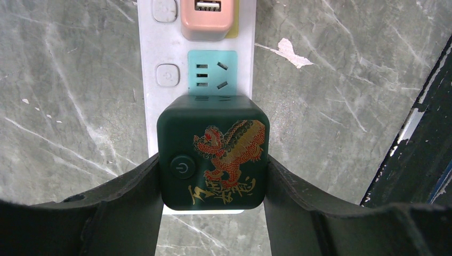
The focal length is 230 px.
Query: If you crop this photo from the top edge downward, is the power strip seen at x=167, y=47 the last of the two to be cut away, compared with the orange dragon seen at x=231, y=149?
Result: No
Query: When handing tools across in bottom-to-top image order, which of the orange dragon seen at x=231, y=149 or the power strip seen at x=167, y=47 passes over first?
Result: The orange dragon
